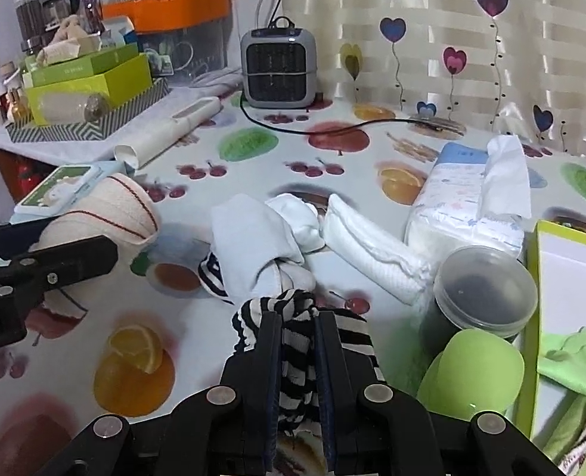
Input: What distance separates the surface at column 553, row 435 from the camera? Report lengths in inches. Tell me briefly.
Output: Somewhere near 6.0 inches.
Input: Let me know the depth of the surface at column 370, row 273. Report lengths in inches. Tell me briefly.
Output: Around 11.0 inches.
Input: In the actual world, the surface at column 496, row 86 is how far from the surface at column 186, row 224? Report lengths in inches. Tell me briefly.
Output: Somewhere around 23.3 inches.
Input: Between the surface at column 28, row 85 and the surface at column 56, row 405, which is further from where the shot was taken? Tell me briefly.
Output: Looks like the surface at column 28, row 85.
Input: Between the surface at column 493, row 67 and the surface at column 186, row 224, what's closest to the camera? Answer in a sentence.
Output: The surface at column 186, row 224 is closer.
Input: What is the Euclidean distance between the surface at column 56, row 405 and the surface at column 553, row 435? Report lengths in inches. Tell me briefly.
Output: About 13.0 inches.
